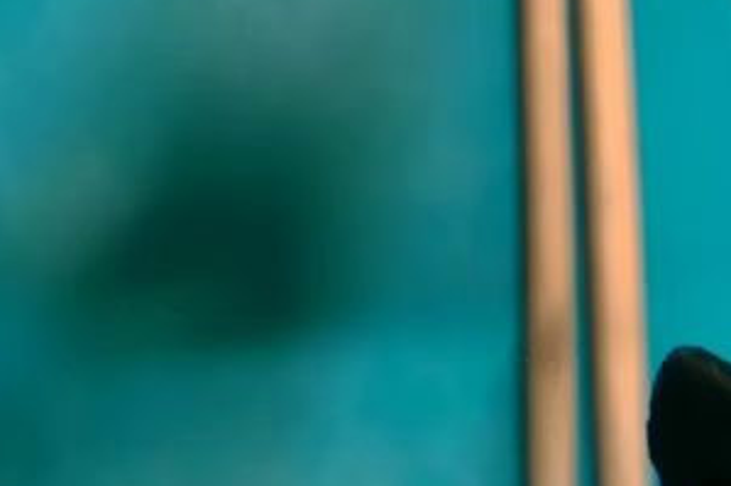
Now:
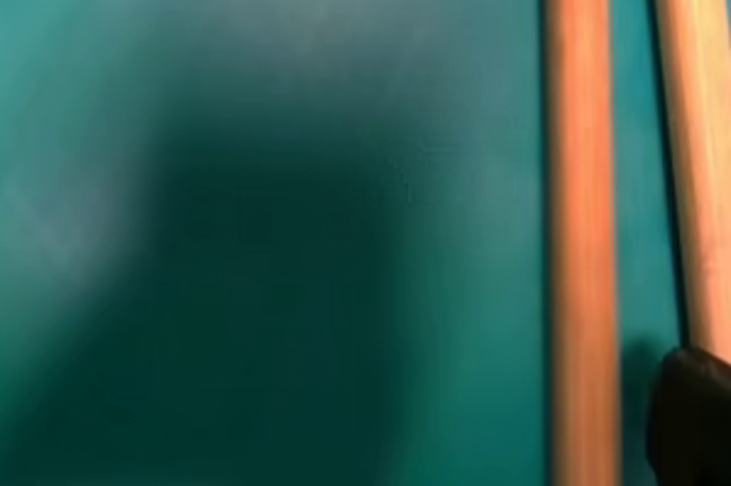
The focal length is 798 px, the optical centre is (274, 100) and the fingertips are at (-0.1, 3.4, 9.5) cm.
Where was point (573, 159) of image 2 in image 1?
[540, 132]
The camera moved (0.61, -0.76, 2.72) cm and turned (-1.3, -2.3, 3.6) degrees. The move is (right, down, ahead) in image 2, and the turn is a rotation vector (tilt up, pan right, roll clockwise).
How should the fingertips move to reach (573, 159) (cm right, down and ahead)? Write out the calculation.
Match in image 1: (540, 132)
Lens distortion: small
Corrected for the turn = (540, 132) rotated by (1.3, 2.3, -3.6) degrees = (577, 96)
Parallax in y = 96 - 159 = -63 px
Pixels from centre = 96 - 100 = -4 px
Depth = (focal length * move down - pixels from centre * move ahead) / parallax = (798 * (-0.76) - (-4) * 2.72) / (-63) = (-606.48 - (-10.88)) / (-63) = -595.6 / (-63) = 9.5 cm
Right of the camera = (x - centre x) * depth / focal length = (573 - 274) * 9.5 / 798 = 3.6 cm
Down from the camera = (y - centre y) * depth / focal length = (159 - 100) * 9.5 / 798 = 0.7 cm
Offset = (right, down, depth) - fingertips = (3.6, 0.7, 9.5) - (-0.1, 3.4, 9.5) = (3.7, -2.7, 0.0) cm
Between the fingers? no
